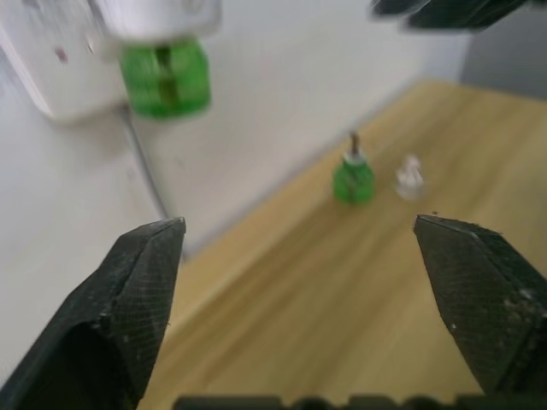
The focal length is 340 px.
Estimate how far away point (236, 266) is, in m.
0.317
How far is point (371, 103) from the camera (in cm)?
48.2
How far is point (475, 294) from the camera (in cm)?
7.3
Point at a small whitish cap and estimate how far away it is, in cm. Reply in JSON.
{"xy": [409, 177], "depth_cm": 35.4}
